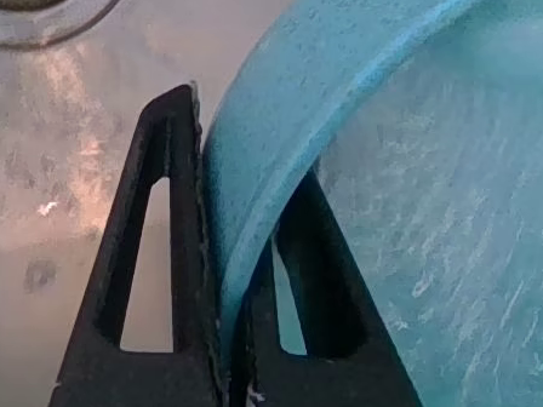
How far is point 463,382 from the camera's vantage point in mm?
162

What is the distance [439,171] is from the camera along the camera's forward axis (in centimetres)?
15.6

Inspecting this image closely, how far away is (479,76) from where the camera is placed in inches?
5.82

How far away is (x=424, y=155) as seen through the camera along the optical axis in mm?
154

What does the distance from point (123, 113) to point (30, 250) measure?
0.082 metres

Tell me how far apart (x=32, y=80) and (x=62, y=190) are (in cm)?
5.7

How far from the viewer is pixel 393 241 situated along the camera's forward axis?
0.516 feet

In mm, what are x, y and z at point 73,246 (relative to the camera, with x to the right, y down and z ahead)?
(-99, 22, 392)

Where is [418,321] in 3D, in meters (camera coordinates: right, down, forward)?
(0.027, 0.022, 0.160)

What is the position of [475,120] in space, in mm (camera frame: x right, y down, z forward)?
(36, -15, 153)

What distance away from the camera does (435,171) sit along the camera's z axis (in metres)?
0.155

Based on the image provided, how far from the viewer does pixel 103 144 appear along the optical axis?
38.7 cm

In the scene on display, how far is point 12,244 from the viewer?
37.6 centimetres

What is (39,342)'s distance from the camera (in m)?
0.394
